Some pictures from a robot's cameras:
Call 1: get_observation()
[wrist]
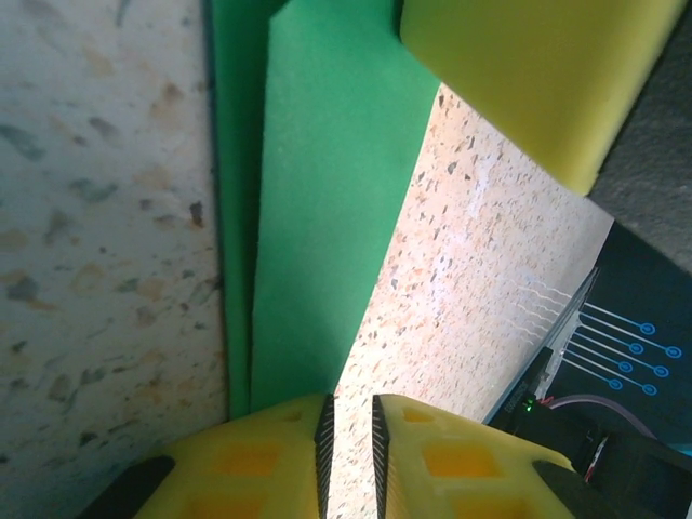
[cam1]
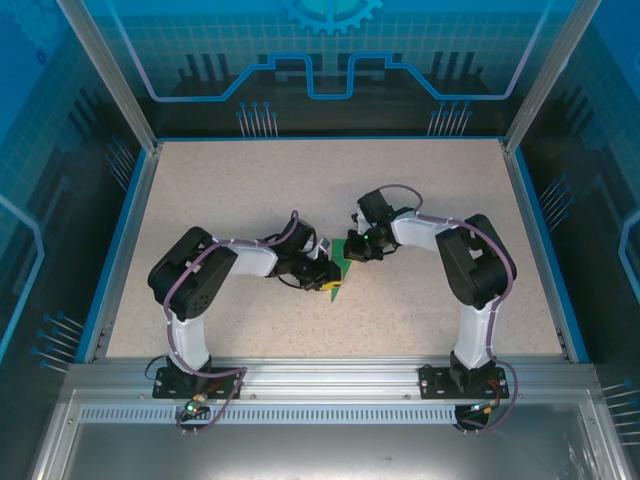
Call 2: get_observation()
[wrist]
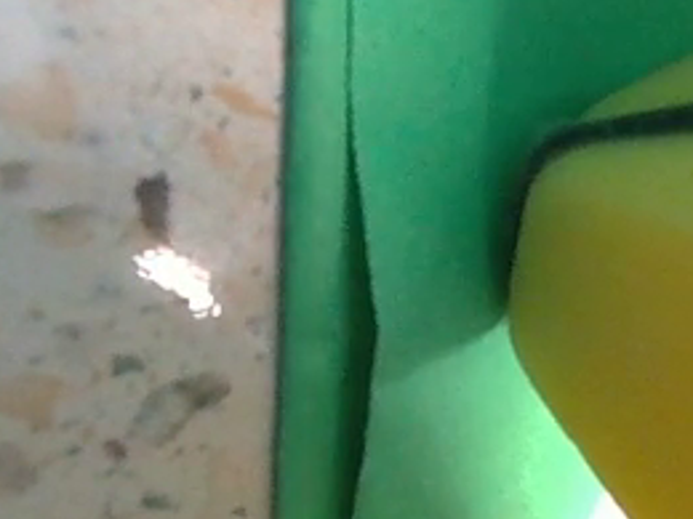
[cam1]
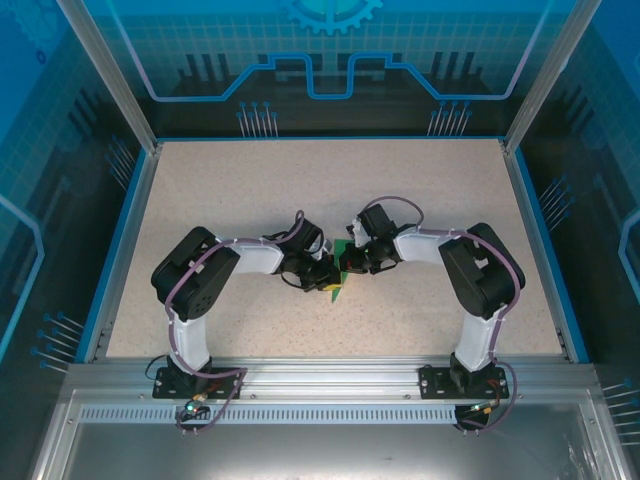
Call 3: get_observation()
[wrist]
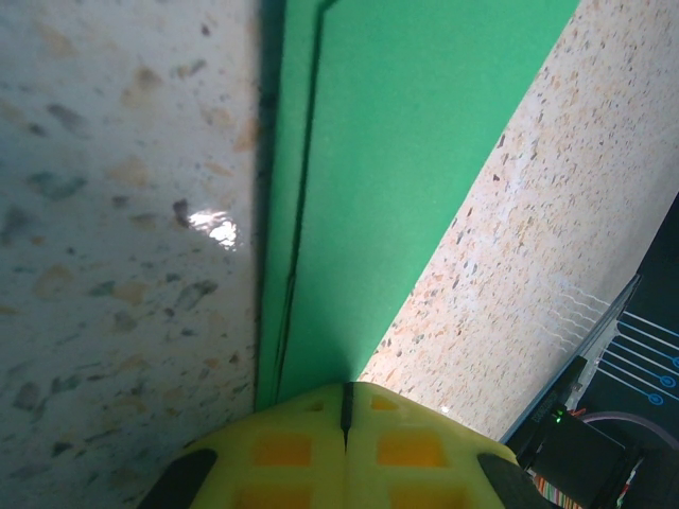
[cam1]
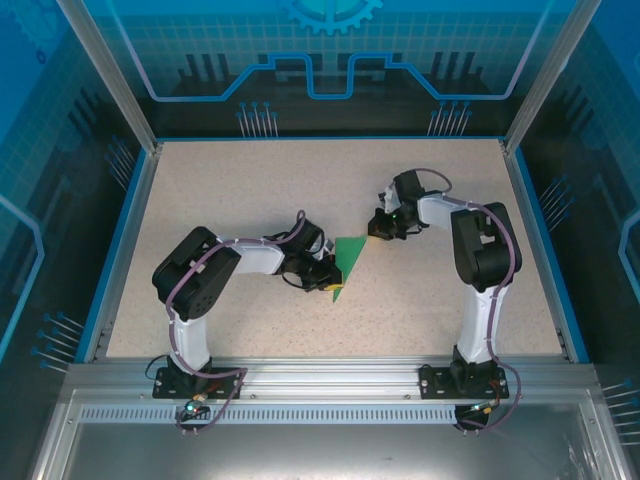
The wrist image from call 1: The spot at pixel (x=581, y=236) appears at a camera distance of 339 mm.
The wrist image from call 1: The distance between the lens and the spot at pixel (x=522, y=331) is 302 mm.
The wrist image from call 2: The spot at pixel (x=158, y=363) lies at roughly 56 mm from the camera.
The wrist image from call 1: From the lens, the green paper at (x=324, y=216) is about 73 mm away.
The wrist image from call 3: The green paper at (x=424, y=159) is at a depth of 72 mm.
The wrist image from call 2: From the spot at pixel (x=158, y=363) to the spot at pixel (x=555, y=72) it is 29 mm.
